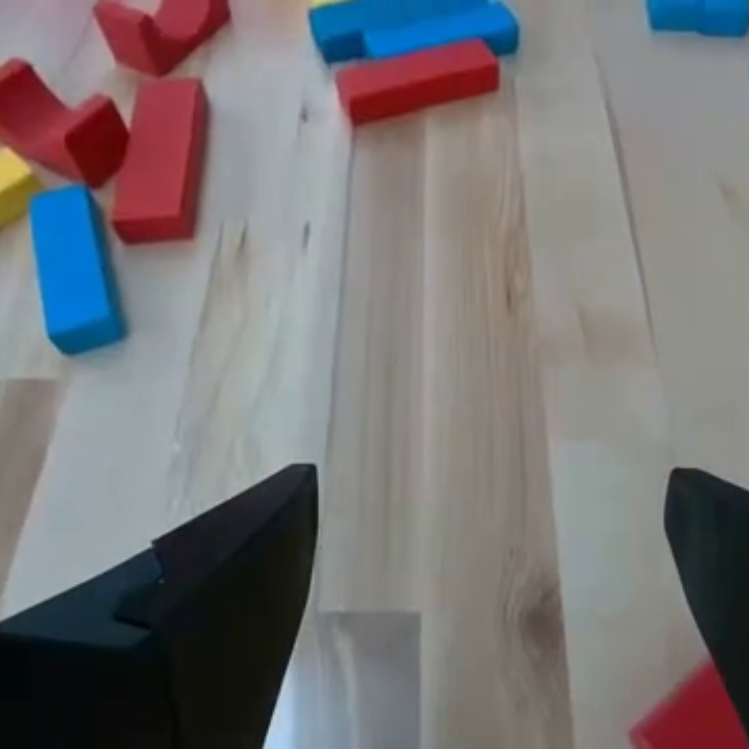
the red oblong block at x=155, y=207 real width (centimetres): 3.1
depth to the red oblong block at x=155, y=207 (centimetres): 27.5
